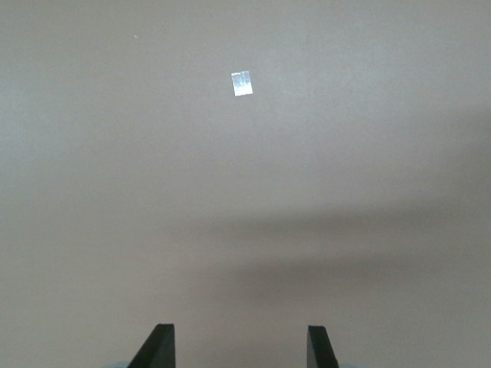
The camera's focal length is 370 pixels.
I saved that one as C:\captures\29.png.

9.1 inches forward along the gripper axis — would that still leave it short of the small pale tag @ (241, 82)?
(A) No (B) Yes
(B)
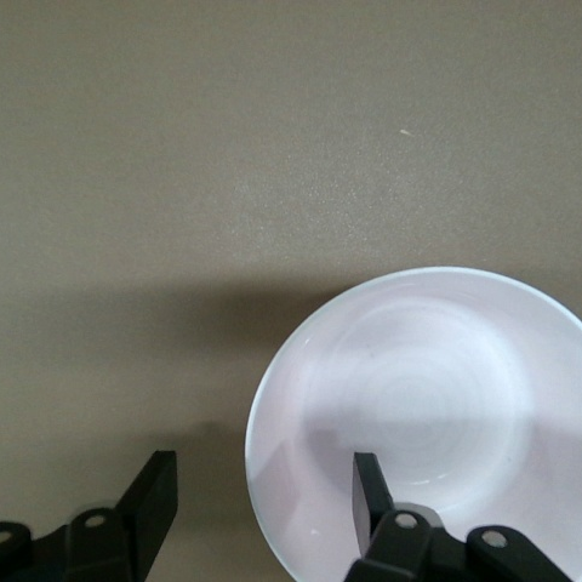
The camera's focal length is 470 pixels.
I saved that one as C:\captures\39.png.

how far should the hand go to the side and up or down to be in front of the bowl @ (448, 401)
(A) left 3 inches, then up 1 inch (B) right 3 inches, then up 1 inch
(B)
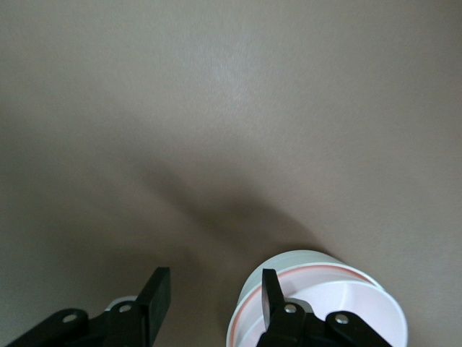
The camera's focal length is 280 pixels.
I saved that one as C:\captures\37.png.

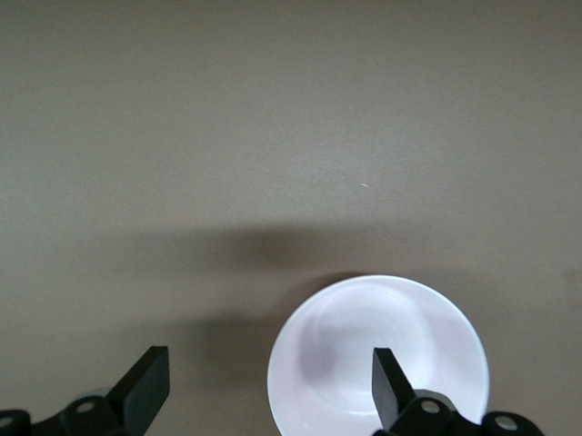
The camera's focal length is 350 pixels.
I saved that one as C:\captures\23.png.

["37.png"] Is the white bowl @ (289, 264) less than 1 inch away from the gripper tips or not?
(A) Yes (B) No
(B)
